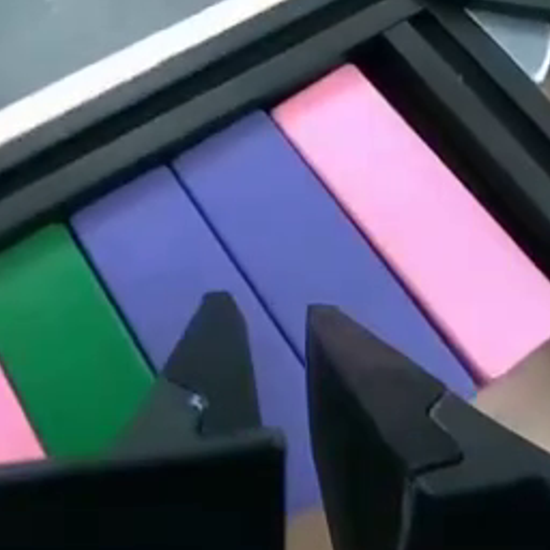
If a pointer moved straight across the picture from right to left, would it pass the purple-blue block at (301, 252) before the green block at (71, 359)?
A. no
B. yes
B
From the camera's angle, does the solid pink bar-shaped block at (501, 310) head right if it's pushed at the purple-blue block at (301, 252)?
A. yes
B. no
B
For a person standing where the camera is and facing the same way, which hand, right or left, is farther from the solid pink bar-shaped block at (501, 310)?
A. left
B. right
A
